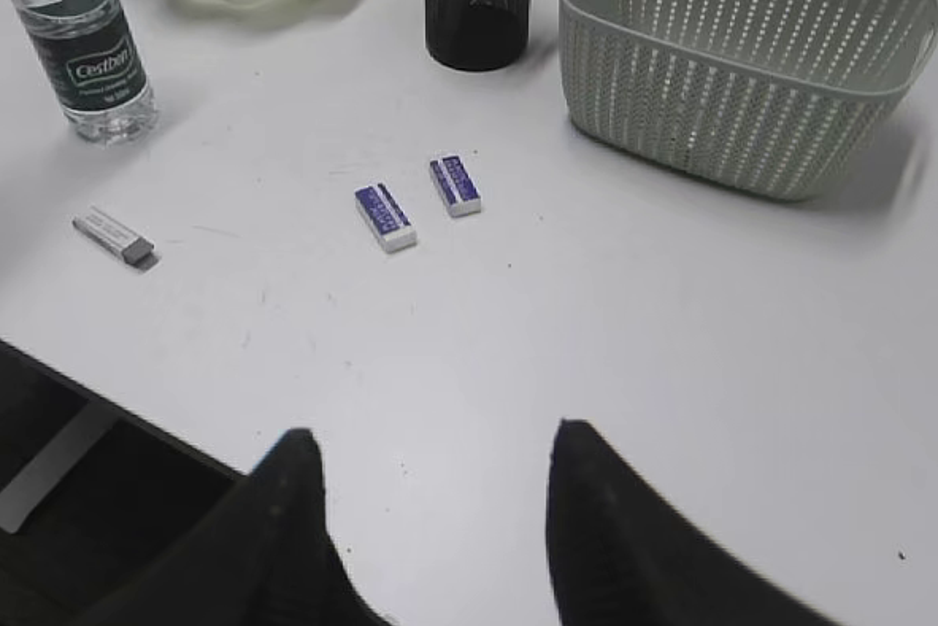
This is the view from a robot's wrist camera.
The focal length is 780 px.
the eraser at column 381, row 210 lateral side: left
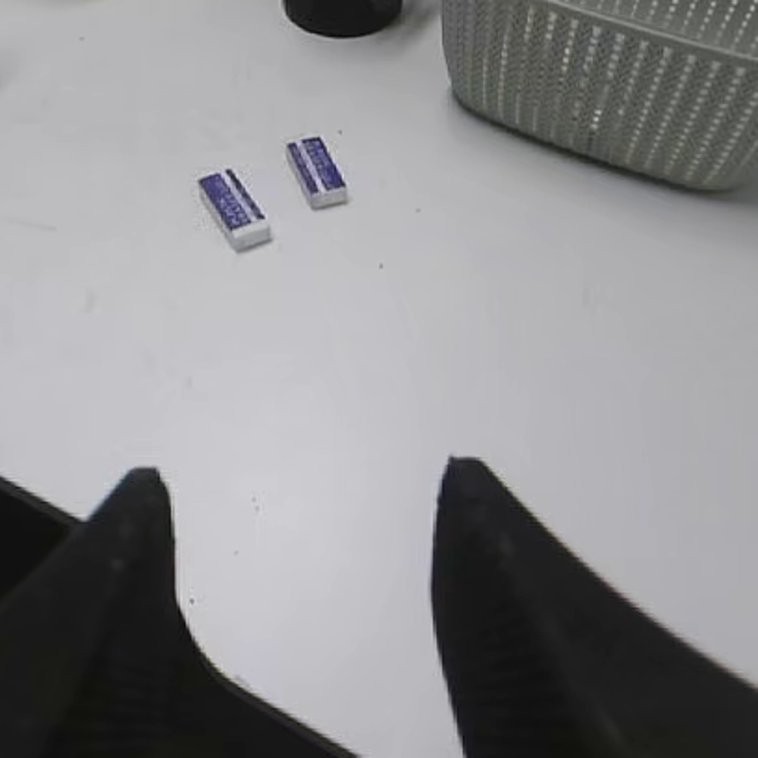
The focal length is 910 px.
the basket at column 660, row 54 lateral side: right
